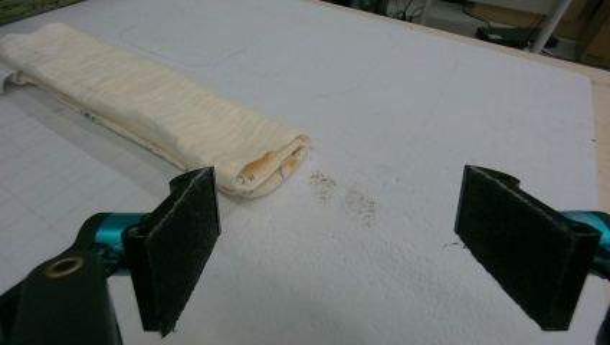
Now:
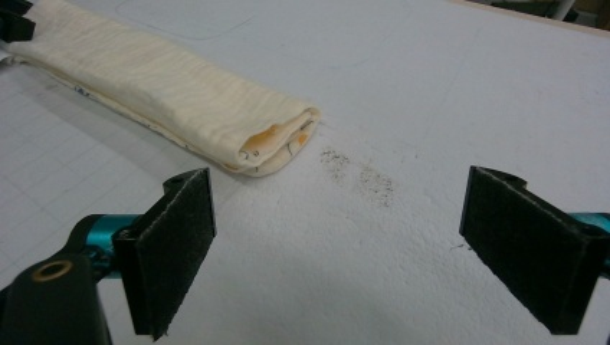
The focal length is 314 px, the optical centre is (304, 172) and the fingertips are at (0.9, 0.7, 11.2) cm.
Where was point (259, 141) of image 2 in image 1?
[254, 166]
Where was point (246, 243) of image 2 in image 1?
[240, 259]
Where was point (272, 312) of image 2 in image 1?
[263, 323]
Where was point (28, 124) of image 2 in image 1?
[36, 145]
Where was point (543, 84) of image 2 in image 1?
[515, 113]
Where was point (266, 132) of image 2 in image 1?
[261, 159]
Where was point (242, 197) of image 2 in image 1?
[237, 217]
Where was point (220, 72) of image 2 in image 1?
[219, 100]
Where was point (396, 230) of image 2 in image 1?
[377, 248]
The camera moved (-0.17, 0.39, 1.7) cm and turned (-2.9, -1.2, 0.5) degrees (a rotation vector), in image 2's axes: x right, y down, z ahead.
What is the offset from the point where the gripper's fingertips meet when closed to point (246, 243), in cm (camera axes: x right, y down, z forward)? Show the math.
Match in image 1: (240, 259)
Lens distortion: small
Without the rotation = (240, 259) rotated by (2.9, 1.2, -0.5) degrees = (248, 242)
Parallax in x = 248 - 246 = 2 px, too small to triangulate
Depth by eye ~ 15.2 cm
Right of the camera = (x - centre x) * depth / focal length = (246 - 304) * 15.2 / 314 = -2.8 cm
Down from the camera = (y - centre y) * depth / focal length = (243 - 172) * 15.2 / 314 = 3.4 cm
Offset = (right, down, depth) - fingertips = (-2.8, 3.4, 15.2) - (0.9, 0.7, 11.2) = (-3.7, 2.7, 4.0) cm
Between the fingers? no
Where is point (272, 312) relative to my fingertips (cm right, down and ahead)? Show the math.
Match in image 1: (263, 323)
Lens distortion: small
Without the rotation = (263, 323) rotated by (2.9, 1.2, -0.5) degrees = (272, 304)
Parallax in y = 304 - 312 = -8 px, too small to triangulate
Depth by eye ~ 13.1 cm
Right of the camera = (x - centre x) * depth / focal length = (272 - 304) * 13.1 / 314 = -1.3 cm
Down from the camera = (y - centre y) * depth / focal length = (312 - 172) * 13.1 / 314 = 5.8 cm
Offset = (right, down, depth) - fingertips = (-1.3, 5.8, 13.1) - (0.9, 0.7, 11.2) = (-2.2, 5.1, 1.9) cm
Between the fingers? no
